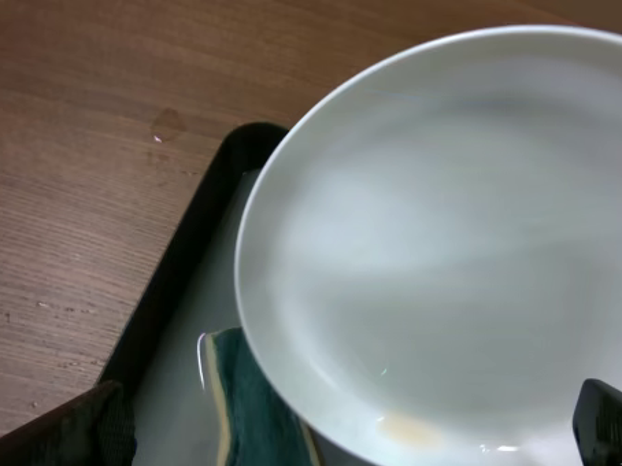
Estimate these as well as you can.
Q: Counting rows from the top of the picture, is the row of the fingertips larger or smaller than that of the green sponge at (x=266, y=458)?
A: smaller
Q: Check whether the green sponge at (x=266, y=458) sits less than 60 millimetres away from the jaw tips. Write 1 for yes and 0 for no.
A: 0
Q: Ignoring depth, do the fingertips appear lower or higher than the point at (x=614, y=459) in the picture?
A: higher
